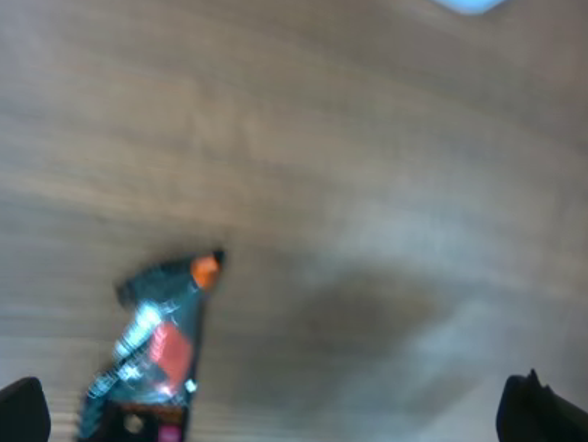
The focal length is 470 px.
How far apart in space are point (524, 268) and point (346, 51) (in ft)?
0.899

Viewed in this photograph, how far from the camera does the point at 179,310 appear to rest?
0.303 m

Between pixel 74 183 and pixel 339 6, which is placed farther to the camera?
pixel 339 6

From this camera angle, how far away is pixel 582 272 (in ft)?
1.646

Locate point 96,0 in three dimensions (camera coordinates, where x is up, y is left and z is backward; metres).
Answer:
(0.138, 0.124, -0.292)

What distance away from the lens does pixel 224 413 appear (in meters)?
0.348

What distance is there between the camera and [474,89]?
1.382 feet

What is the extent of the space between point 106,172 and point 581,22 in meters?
0.463

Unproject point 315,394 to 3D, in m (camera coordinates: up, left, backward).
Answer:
(-0.141, -0.017, -0.379)

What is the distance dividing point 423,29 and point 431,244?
18.0 centimetres

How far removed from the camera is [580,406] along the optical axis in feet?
1.701

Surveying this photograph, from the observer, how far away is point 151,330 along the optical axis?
0.979 ft

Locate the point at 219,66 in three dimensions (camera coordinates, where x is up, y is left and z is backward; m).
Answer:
(0.107, 0.052, -0.327)

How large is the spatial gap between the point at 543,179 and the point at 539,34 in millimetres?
135

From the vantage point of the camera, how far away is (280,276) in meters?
0.359

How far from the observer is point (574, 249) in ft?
1.618

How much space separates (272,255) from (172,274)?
3.09 inches

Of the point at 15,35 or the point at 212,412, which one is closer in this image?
the point at 15,35

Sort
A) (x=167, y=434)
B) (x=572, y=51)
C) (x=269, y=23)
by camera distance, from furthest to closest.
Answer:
(x=572, y=51) > (x=269, y=23) > (x=167, y=434)

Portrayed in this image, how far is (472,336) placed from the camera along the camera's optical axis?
44.4 centimetres

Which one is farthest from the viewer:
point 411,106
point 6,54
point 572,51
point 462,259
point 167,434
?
point 572,51

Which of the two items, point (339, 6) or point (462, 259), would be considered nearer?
point (339, 6)

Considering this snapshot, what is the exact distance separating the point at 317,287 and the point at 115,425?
0.174 meters
